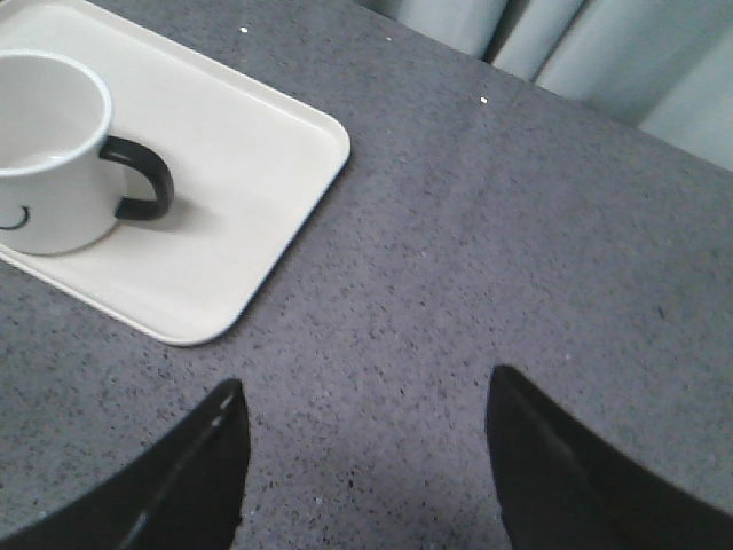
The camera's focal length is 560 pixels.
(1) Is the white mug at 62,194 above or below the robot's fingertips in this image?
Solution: above
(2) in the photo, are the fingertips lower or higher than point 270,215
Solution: lower
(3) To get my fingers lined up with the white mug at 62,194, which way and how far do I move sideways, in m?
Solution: 0.168 to the left
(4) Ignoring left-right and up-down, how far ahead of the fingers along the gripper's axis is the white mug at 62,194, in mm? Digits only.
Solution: 210
